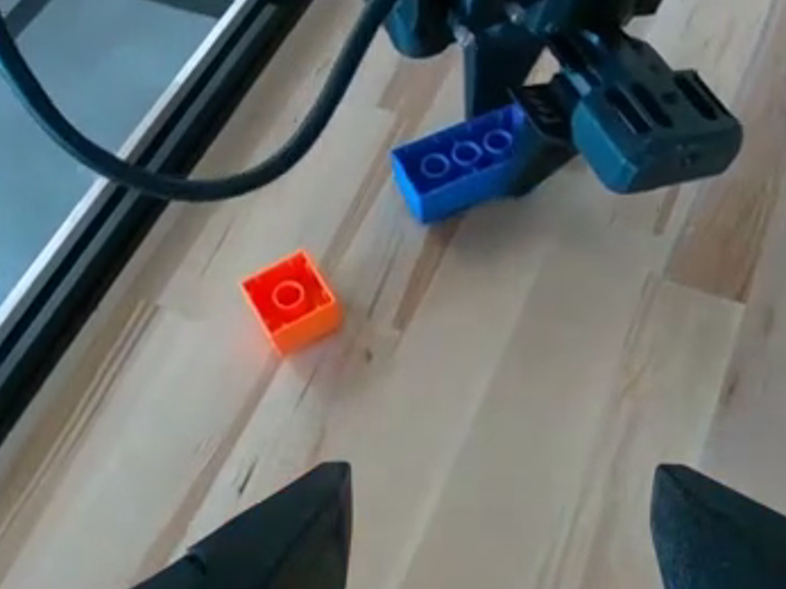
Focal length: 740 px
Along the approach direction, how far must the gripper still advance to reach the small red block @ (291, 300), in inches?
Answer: 8.4
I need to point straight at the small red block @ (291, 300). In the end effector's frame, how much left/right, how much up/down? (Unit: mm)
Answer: 78 to the left and 23 down
